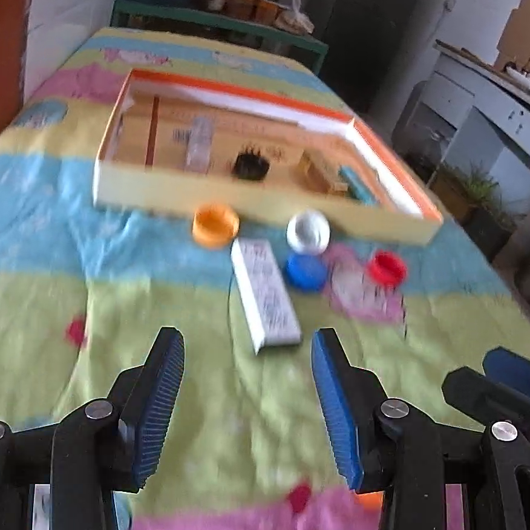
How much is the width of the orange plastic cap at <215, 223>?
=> Roughly 1.3 inches.
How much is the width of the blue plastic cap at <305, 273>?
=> Roughly 1.2 inches.
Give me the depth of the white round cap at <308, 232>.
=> Roughly 11.0 inches.
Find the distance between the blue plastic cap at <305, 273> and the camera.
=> Roughly 9.4 inches.
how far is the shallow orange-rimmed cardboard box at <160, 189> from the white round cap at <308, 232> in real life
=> Roughly 4.5 inches.
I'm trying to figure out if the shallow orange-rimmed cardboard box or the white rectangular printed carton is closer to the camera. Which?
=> The white rectangular printed carton.
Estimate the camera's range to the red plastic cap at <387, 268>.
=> Roughly 11.1 inches.
